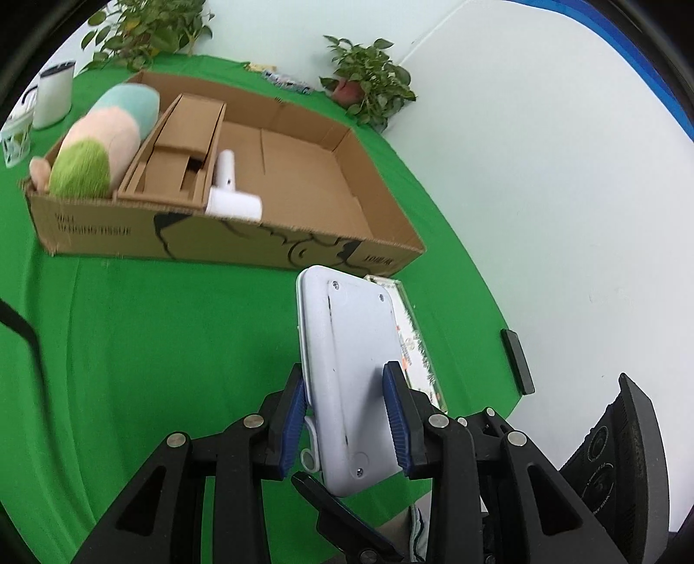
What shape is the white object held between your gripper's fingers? A flat rectangle with rounded corners
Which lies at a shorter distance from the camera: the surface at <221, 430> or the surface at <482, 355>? The surface at <221, 430> is nearer.
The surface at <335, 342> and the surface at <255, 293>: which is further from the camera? the surface at <255, 293>
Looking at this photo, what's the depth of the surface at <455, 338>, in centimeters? About 47.6 centimeters.
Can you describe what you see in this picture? Your gripper is holding a flat white object over a table with a green covering, with a shallow open box holding a plush toy and other items behind it, and potted plants and a white cup with a dark lid at the back.
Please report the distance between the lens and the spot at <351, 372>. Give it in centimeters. 12.0 centimeters, roughly.
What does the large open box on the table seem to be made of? Brown cardboard
